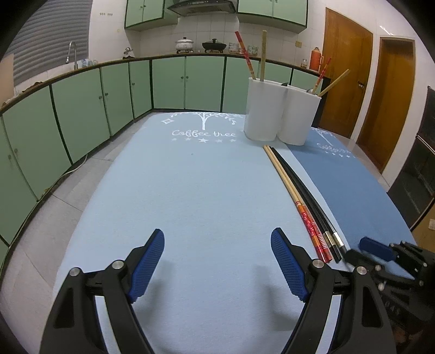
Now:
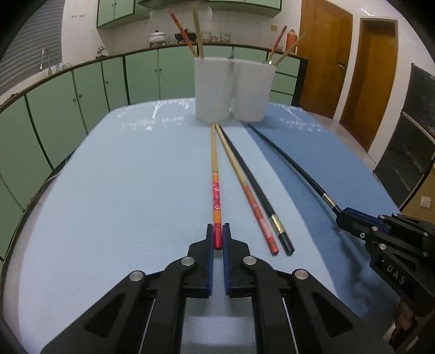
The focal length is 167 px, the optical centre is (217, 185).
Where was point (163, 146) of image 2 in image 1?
[224, 162]
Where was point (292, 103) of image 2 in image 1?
[314, 122]
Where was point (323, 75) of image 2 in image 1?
[344, 94]
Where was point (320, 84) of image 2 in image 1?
[340, 103]
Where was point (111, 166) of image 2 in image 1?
[173, 175]
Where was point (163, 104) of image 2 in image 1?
[209, 117]
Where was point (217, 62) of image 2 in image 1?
[275, 87]
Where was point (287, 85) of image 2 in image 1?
hidden
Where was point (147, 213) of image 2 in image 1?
[226, 227]
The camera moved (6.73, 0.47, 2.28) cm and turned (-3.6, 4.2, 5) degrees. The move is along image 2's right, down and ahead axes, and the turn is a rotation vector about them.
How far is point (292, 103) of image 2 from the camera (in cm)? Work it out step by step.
Same point in image 1: (314, 122)
Lens distortion: too large to triangulate
Depth by eye ≈ 164.6 cm
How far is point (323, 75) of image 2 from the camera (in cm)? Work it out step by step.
Same point in image 1: (344, 94)
Lens distortion: too large to triangulate
Depth by eye ≈ 167.7 cm
